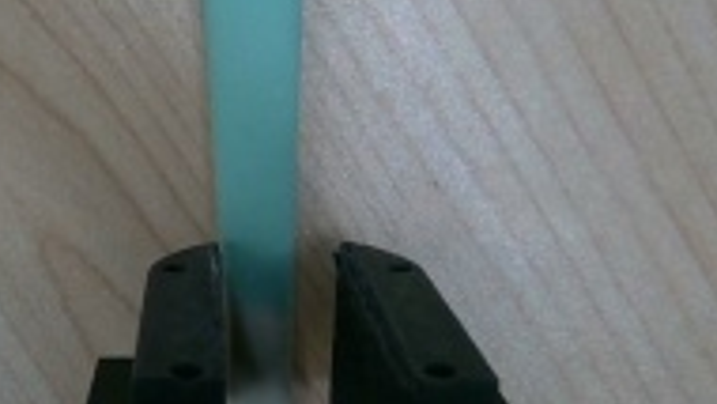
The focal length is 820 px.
Operator: How much distance separates the camera from the spot at pixel [156, 379]?
A) 10.1 cm B) 6.7 cm
Robot: B)
Operator: How much distance separates the camera from the spot at pixel [296, 16]?
A) 43.1 cm B) 10.5 cm C) 21.2 cm
Robot: B)
Operator: How much distance separates the camera from the teal-handled utensil at [254, 35]?
A) 15.0 cm B) 10.3 cm C) 21.8 cm
Robot: B)
Operator: How much distance separates the camera from the spot at pixel [66, 5]?
A) 10.2 cm B) 5.6 cm
Robot: A)
Operator: How much distance separates the camera from the spot at pixel [164, 402]?
A) 6.7 cm B) 13.6 cm
Robot: A)
Operator: How much distance separates the camera from the spot at pixel [650, 24]?
A) 2.5 cm B) 11.6 cm C) 24.7 cm D) 5.4 cm
Robot: B)
Operator: the depth at the spot at pixel [616, 364]?
A) 3.0 cm B) 12.3 cm C) 6.0 cm
Robot: B)
Operator: What's the range from the camera to the spot at pixel [590, 141]?
A) 11.7 cm B) 22.4 cm
Robot: A)
